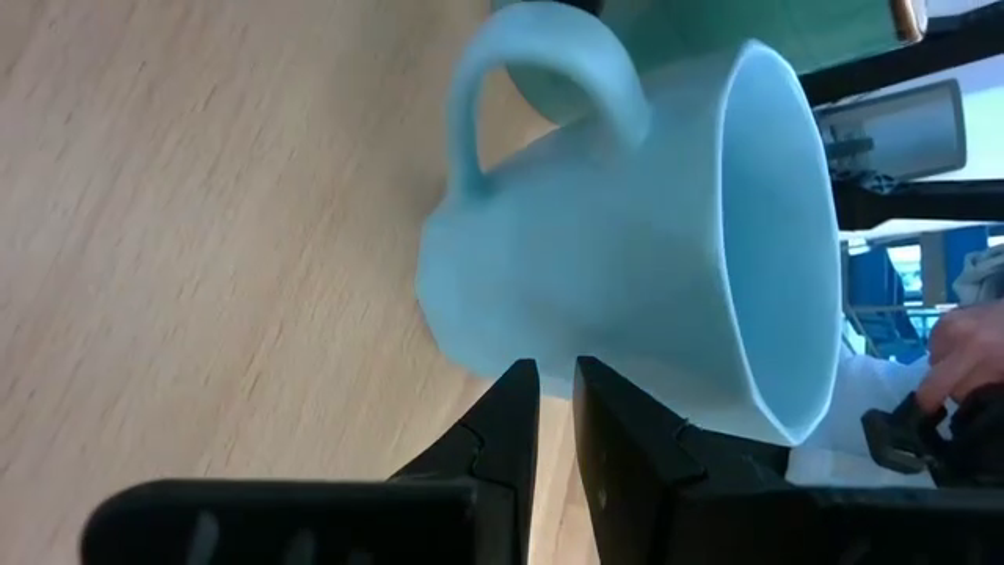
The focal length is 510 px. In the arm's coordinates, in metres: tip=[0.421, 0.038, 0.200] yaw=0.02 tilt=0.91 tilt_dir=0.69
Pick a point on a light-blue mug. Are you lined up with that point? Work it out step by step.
Light-blue mug: pixel (636, 250)
Going straight down, the gripper lands at: (396, 375)
Gap right in the picture ≈ 0.008 m
Gap up in the picture ≈ 0.026 m
Picture right, in the arm's axes = (cos(yaw), sin(yaw)) = (cos(0.02), sin(0.02)) = (1.000, 0.020)
Picture up, in the arm's axes = (-sin(yaw), cos(yaw)) = (-0.020, 1.000)
Move = gap right · picture right + gap up · picture up = 0.008 · (1.000, 0.020) + 0.026 · (-0.020, 1.000) = (0.007, 0.026) m
Goal = tip + move = (0.421, 0.038) + (0.007, 0.026) = (0.428, 0.064) m
Distance to move = √(0.007² + 0.026²) = 0.027 m
Lined up (within 0.02 m)? 0.027 ≥ 0.02, so no
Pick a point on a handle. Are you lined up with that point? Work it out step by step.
Handle: pixel (542, 33)
Going straight down, the gripper lands at: (396, 375)
Gap right in the picture ≈ -0.017 m (measured in the arm's xy plane; from this camera angle, the point appears right of the landing spot)
Gap up in the picture ≈ 0.066 m
Picture right, in the arm's axes = (cos(yaw), sin(yaw)) = (cos(0.02), sin(0.02)) = (1.000, 0.020)
Picture up, in the arm's axes = (-sin(yaw), cos(yaw)) = (-0.020, 1.000)
Move = gap right · picture right + gap up · picture up = -0.017 · (1.000, 0.020) + 0.066 · (-0.020, 1.000) = (-0.018, 0.066) m
Goal = tip + move = (0.421, 0.038) + (-0.018, 0.066) = (0.403, 0.104) m
Distance to move = √((-0.018)² + 0.066²) = 0.068 m
Lined up (within 0.02 m)? 0.068 ≥ 0.02, so no
